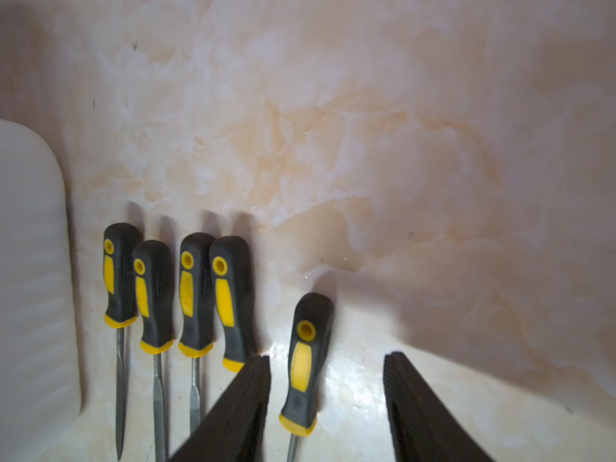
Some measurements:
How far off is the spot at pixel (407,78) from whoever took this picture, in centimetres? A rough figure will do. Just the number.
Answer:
9
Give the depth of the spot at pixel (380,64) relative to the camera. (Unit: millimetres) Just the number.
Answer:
96
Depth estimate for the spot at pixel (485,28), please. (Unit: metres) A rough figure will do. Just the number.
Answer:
0.08
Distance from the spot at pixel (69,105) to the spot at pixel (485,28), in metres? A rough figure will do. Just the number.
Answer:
0.24
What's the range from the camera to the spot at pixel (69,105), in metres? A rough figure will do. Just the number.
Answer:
0.18
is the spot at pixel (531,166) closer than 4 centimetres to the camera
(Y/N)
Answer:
N
